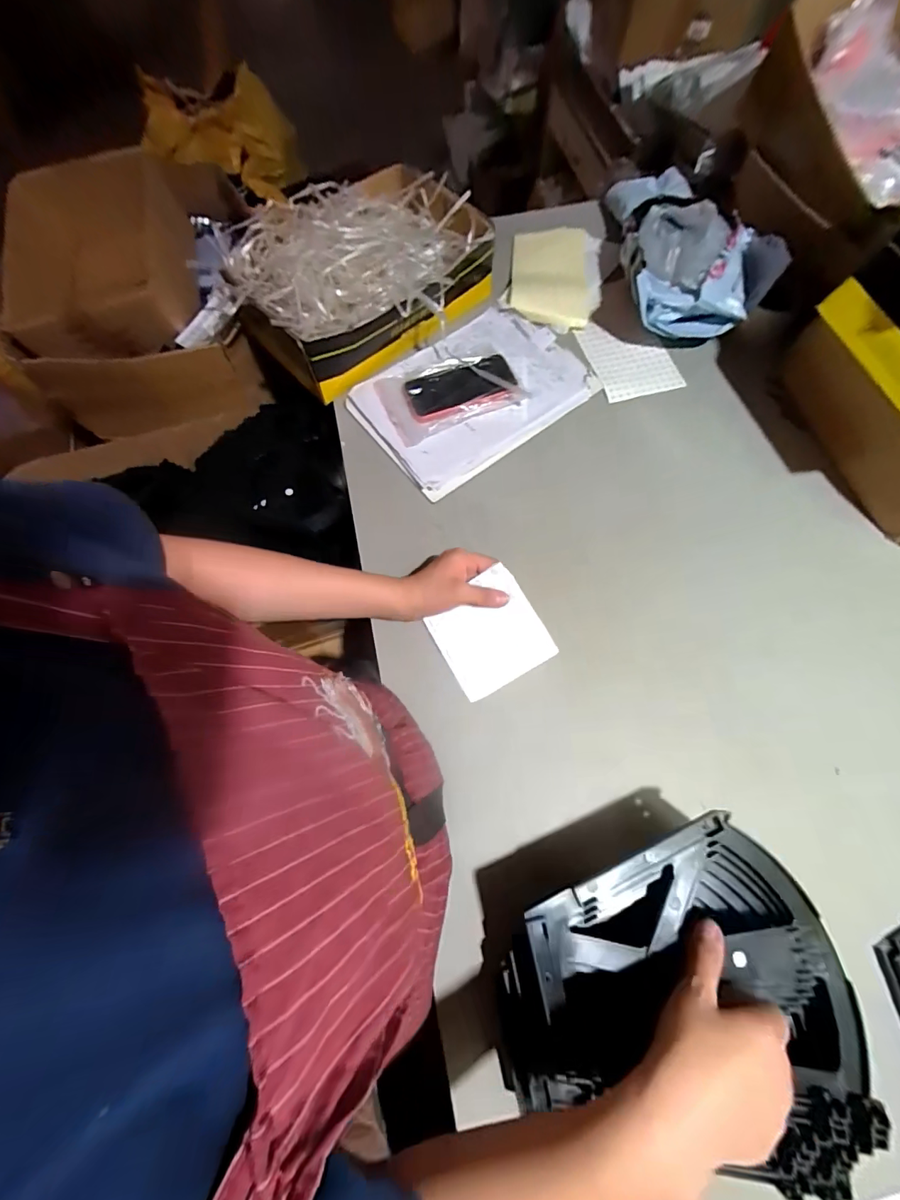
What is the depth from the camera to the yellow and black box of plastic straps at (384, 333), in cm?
67.8
